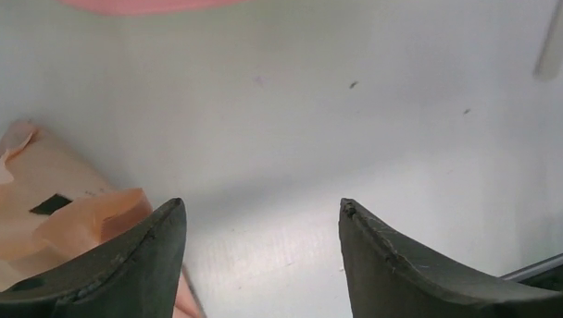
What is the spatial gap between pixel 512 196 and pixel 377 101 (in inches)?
8.46

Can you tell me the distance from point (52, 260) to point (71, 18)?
6.64 inches

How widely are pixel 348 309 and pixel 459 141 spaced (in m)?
0.207

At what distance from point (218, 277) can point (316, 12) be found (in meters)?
0.244

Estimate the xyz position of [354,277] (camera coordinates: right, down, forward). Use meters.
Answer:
(0.022, 0.037, 0.125)

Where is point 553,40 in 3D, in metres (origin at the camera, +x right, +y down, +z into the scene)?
(0.304, -0.134, 0.455)

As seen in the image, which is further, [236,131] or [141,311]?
[236,131]

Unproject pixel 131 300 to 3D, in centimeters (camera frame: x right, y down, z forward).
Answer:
(-3.4, 3.2, 8.8)

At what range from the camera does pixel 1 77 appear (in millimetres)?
264

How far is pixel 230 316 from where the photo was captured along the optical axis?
347mm

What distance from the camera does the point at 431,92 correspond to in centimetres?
40.1

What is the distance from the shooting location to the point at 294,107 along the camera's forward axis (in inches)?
13.71

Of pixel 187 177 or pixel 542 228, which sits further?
pixel 542 228

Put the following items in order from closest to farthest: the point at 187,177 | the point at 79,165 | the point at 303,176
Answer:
the point at 79,165
the point at 187,177
the point at 303,176

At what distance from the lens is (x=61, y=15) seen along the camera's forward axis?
0.898ft

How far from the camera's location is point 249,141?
0.336 meters

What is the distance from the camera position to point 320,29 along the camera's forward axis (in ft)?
1.145

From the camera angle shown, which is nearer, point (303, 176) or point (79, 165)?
point (79, 165)

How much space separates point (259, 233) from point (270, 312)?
0.253 ft

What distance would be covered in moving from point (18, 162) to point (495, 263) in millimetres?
482

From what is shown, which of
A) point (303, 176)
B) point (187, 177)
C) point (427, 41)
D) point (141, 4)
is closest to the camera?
point (141, 4)

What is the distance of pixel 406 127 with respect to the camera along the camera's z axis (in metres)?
0.395

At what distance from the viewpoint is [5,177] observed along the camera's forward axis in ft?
0.785
